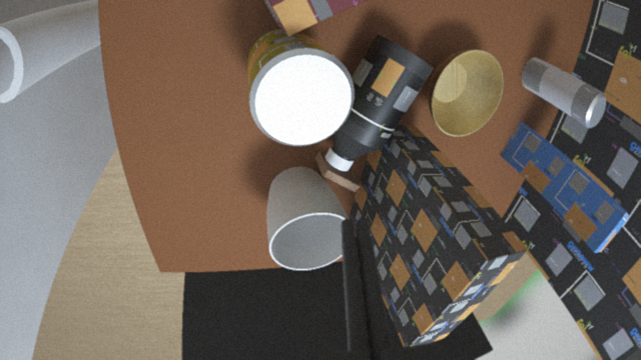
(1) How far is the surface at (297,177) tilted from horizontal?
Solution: 80 deg
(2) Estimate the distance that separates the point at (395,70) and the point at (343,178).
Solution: 13.8 cm
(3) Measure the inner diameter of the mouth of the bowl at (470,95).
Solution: 10.6 cm
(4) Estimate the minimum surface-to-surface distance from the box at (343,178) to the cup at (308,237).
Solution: 0.8 cm
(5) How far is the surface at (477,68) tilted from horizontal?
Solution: 52 deg
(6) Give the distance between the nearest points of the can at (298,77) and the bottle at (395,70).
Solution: 2.5 cm
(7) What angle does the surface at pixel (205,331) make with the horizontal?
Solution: 90 deg
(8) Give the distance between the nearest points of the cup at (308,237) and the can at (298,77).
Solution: 8.3 cm
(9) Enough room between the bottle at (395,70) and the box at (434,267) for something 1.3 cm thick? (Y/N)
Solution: N
